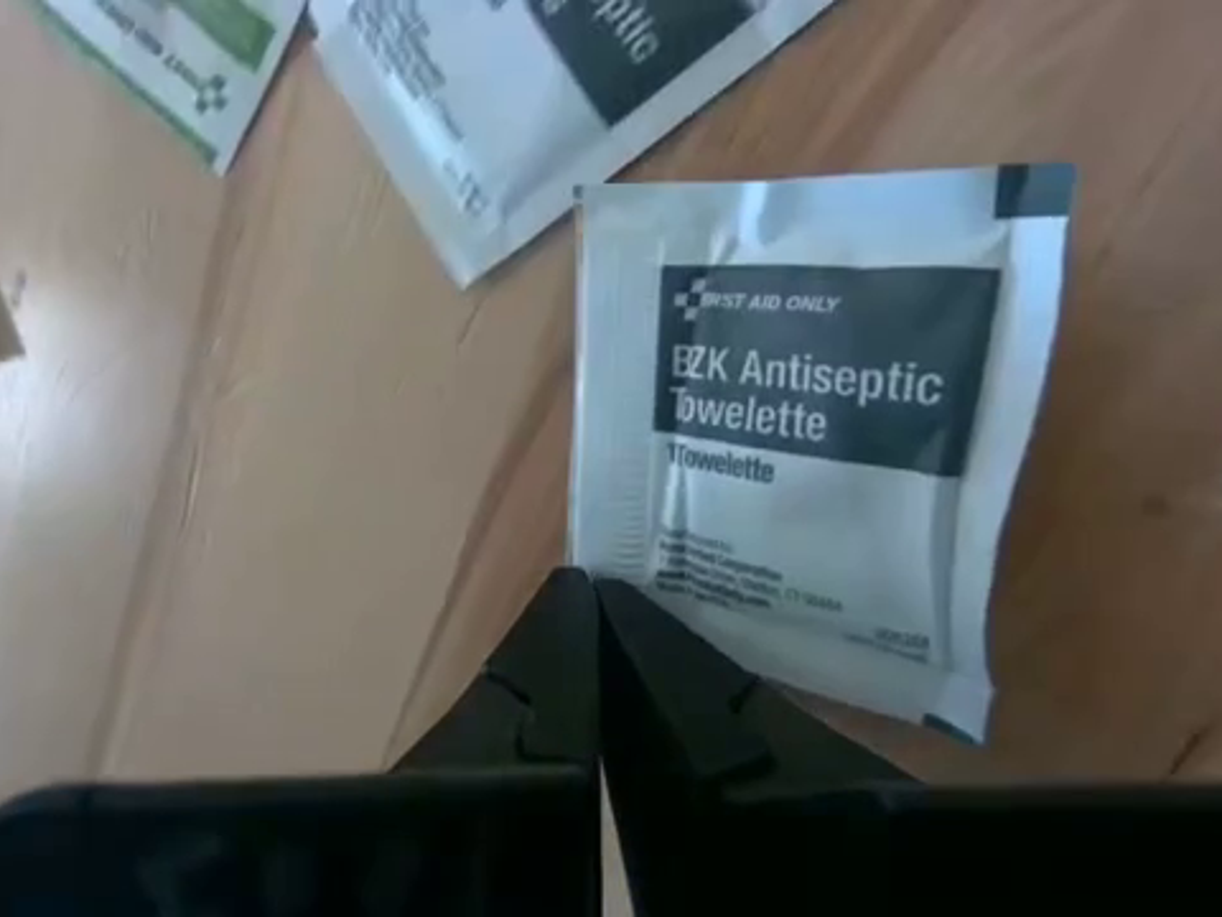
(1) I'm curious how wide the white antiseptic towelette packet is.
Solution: 4.9 centimetres
